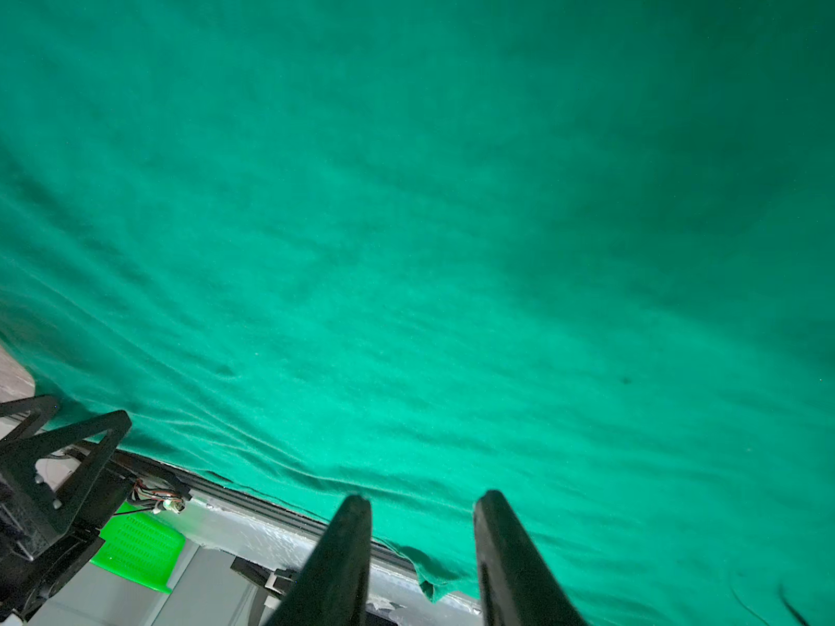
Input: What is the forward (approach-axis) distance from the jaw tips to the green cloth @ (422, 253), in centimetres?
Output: 3.2 cm
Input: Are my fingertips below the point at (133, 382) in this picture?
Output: yep
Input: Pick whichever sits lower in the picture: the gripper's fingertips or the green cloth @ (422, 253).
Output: the gripper's fingertips
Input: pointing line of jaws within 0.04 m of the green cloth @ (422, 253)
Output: nope
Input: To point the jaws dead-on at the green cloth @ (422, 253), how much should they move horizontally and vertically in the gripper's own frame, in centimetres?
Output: left: 0.1 cm, up: 5.7 cm
